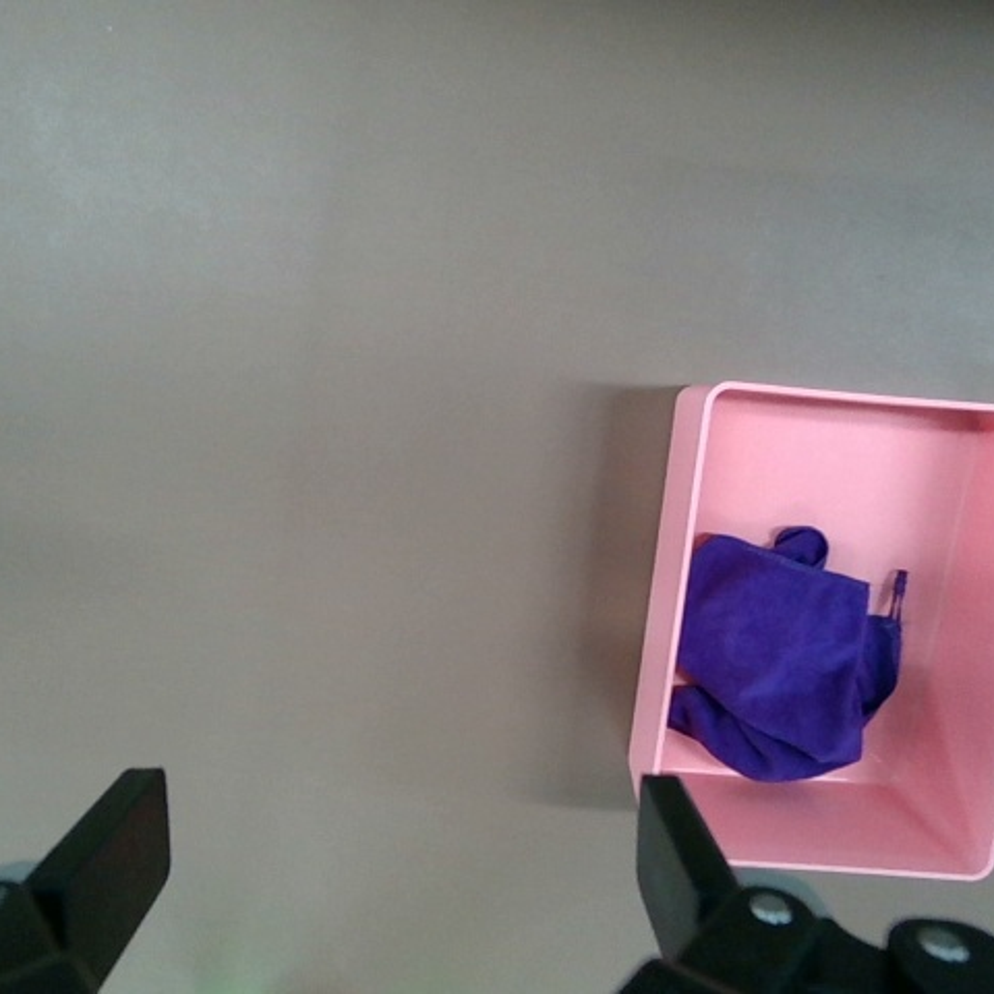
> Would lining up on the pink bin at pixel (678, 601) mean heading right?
yes
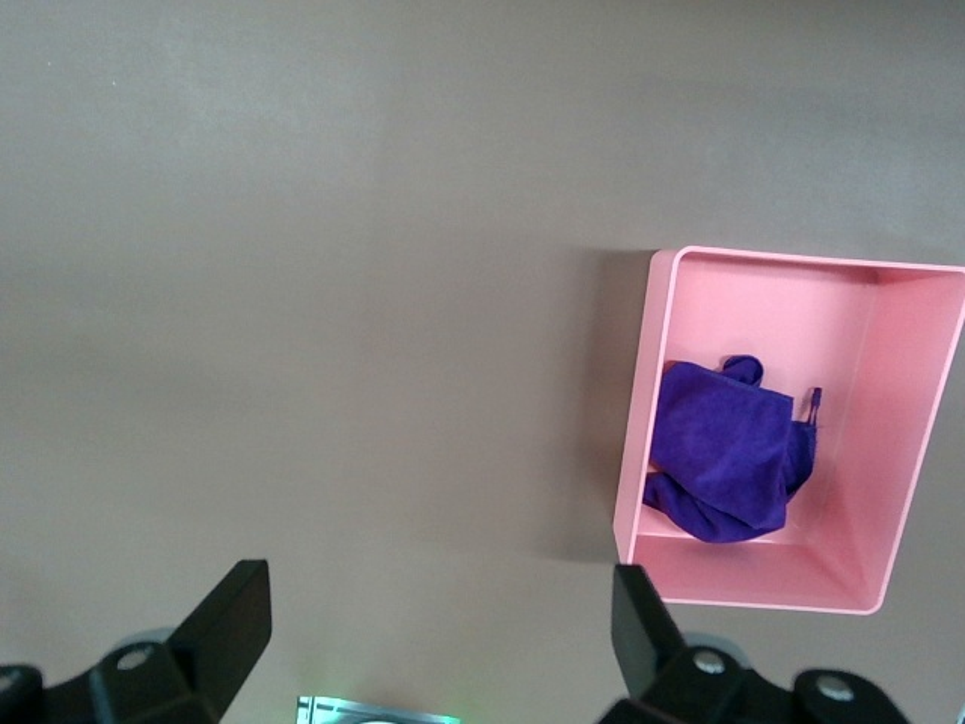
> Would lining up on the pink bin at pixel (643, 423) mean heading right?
yes
